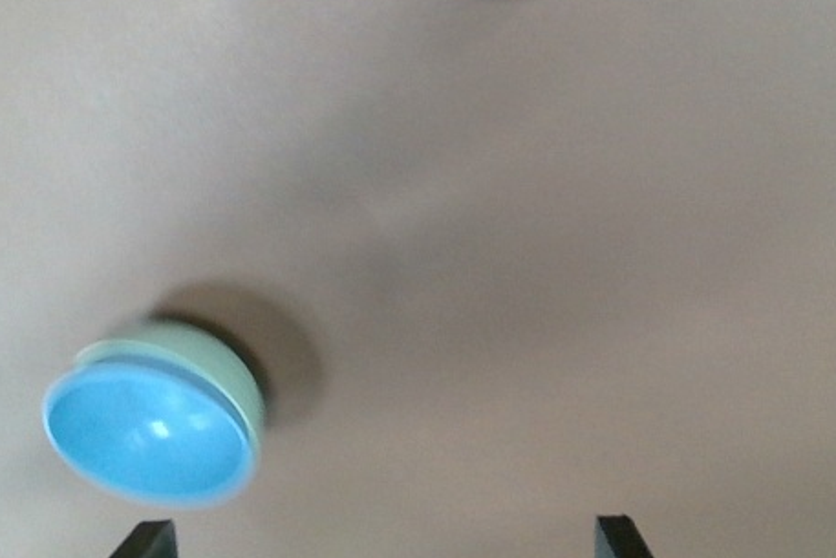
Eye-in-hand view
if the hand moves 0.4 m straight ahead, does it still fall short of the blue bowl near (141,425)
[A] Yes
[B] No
[B] No

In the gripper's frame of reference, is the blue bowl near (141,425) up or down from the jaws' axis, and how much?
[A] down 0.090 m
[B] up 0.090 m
[A] down 0.090 m

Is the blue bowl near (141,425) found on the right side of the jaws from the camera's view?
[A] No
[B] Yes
[A] No

